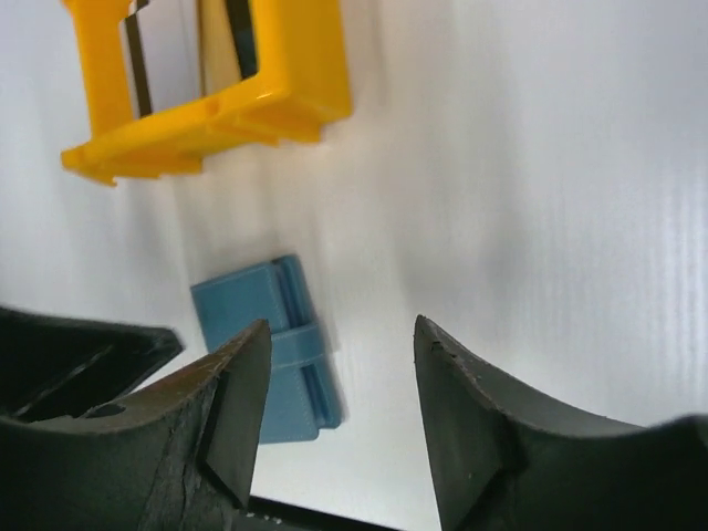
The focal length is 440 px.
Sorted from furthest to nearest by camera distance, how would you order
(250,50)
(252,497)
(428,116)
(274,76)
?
(252,497) > (250,50) > (428,116) > (274,76)

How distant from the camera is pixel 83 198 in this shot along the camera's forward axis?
0.341m

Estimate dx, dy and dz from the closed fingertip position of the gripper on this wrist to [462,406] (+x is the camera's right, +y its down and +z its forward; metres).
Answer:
(0.026, 0.008, -0.059)

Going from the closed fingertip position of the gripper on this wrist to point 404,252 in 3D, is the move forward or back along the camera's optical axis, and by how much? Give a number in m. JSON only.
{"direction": "forward", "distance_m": 0.076}

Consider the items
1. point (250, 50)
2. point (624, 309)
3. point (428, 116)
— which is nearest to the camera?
point (624, 309)

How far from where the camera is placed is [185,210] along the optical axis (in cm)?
29.3

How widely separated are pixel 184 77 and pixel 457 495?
0.812 feet

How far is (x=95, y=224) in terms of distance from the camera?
0.338 meters

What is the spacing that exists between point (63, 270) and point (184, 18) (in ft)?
0.792

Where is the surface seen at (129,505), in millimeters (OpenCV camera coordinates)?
(-30, 31, 57)

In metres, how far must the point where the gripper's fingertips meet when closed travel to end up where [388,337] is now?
0.090

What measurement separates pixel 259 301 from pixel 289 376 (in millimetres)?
46

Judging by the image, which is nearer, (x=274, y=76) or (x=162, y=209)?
(x=274, y=76)

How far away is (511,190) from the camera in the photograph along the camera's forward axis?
19.9cm

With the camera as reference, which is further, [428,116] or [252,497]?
[252,497]

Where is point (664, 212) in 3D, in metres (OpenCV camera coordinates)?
(0.125, -0.023, 0.173)

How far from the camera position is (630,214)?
0.179m

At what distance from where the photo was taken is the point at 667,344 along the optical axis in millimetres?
177

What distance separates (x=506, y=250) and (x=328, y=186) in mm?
101

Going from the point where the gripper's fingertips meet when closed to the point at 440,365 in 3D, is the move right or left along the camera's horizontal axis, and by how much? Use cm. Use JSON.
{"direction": "right", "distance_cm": 2.5}

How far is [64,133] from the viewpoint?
0.342m

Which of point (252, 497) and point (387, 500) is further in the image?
point (252, 497)

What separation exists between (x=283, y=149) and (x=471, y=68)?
0.111 m

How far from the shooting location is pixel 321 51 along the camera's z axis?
197mm

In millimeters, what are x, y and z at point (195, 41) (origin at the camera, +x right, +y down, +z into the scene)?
(-88, -126, 238)

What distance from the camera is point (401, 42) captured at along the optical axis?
0.213 meters

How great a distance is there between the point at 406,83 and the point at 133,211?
22.0cm
